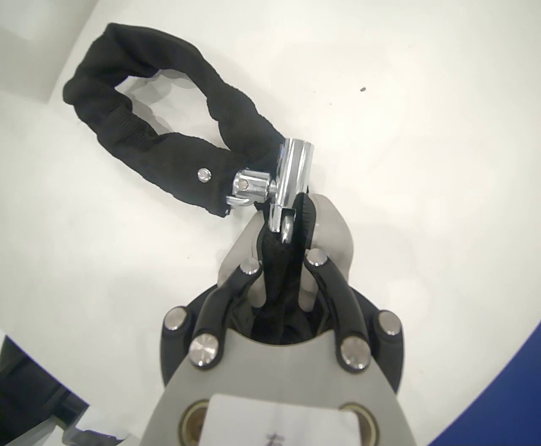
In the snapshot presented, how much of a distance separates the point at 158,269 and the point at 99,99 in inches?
4.11

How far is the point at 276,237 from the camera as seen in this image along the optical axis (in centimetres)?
9.9

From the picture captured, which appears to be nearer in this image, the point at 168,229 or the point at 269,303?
the point at 269,303

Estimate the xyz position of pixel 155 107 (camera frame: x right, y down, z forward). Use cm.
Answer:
(-7.5, -6.7, 12.1)

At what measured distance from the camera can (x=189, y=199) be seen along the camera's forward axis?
0.102m

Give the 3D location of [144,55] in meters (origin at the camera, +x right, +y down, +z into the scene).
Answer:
(-0.073, -0.089, 0.104)

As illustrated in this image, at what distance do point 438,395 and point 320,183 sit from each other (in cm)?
17.5

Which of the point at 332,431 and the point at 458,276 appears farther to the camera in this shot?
the point at 458,276

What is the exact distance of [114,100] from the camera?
10.2cm

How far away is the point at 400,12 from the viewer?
0.110 meters

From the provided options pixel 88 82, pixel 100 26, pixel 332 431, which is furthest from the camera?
pixel 100 26

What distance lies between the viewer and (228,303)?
7.3 centimetres

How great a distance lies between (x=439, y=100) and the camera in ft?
0.376

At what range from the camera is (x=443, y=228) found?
0.398 feet

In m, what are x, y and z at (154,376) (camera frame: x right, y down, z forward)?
(-0.089, 0.120, 0.139)

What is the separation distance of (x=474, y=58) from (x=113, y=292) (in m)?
0.280

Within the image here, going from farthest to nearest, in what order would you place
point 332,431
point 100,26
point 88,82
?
point 100,26 > point 88,82 > point 332,431

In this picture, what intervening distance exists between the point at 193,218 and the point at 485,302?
0.653ft

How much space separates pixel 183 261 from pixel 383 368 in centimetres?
11.8

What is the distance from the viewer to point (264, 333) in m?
0.102

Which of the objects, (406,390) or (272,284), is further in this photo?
(406,390)

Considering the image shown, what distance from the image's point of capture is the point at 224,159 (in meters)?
0.096

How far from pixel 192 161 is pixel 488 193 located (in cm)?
17.4
